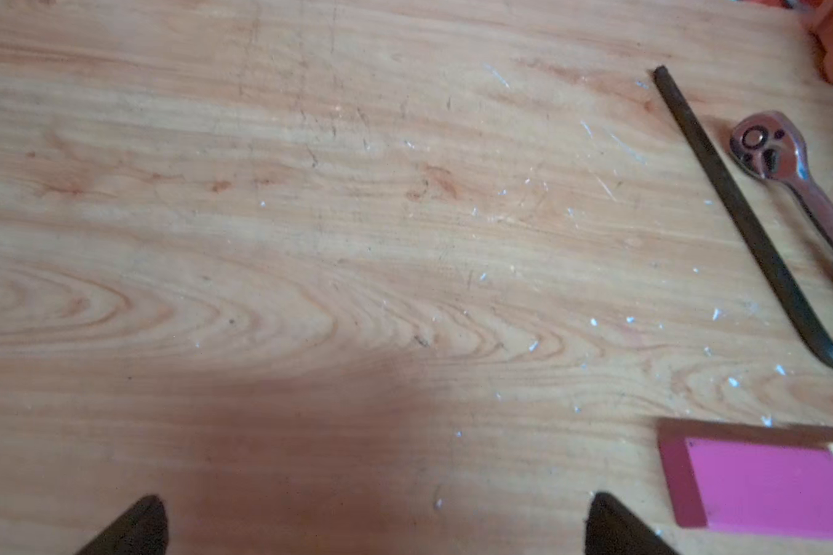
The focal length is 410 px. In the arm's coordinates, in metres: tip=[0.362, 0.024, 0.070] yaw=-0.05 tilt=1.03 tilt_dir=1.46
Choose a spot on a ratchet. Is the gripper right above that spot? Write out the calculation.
Ratchet: pixel (801, 193)
Going straight down, the gripper lands at: (360, 528)
Offset right in the image ≈ 0.239 m
Offset up in the image ≈ 0.150 m
Image right, in the arm's axes = (cos(yaw), sin(yaw)) = (cos(-0.05), sin(-0.05)) = (0.999, -0.050)
Image up, in the arm's axes = (-sin(yaw), cos(yaw)) = (0.050, 0.999)
Move = offset right × image right + offset up × image up = 0.239 × (0.999, -0.050) + 0.150 × (0.050, 0.999) = (0.246, 0.138) m
New position = tip + move = (0.362, 0.024) + (0.246, 0.138) = (0.608, 0.162) m
Distance to move = √(0.246² + 0.138²) = 0.282 m
Lined up (within 0.02 m)? 0.282 ≥ 0.02, so no
